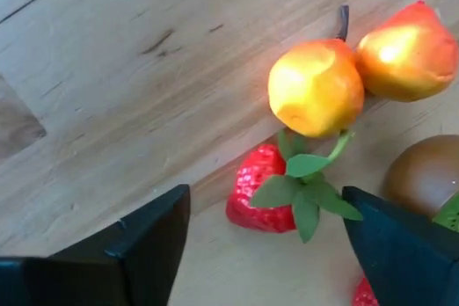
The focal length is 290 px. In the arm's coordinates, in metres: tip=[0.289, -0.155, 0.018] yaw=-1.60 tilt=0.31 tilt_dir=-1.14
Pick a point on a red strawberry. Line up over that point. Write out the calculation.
Red strawberry: pixel (258, 200)
Going straight down, the gripper lands at: (264, 199)
Gap right in the image ≈ -0.007 m
Gap up in the image ≈ 0.006 m
Image right, in the arm's axes = (cos(yaw), sin(yaw)) = (cos(-1.60), sin(-1.60)) = (-0.029, -1.000)
Image up, in the arm's axes = (-sin(yaw), cos(yaw)) = (1.000, -0.029)
Move = gap right × image right + gap up × image up = -0.007 × (-0.029, -1.000) + 0.006 × (1.000, -0.029) = (0.006, 0.007) m
New position = tip + move = (0.289, -0.155) + (0.006, 0.007) = (0.295, -0.148) m
Length of the move = √(0.006² + 0.007²) = 0.009 m
Lined up before moving (within 0.02 m)? 0.009 < 0.02, so yes
